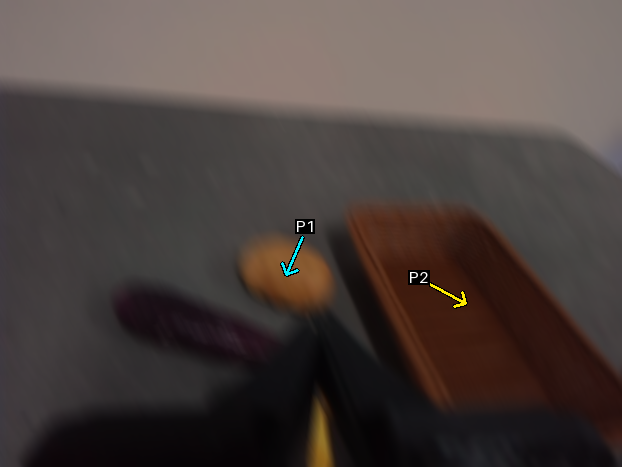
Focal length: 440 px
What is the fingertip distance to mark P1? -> approximately 28 cm
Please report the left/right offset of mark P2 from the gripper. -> 17 cm to the right
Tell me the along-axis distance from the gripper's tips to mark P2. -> approximately 33 cm
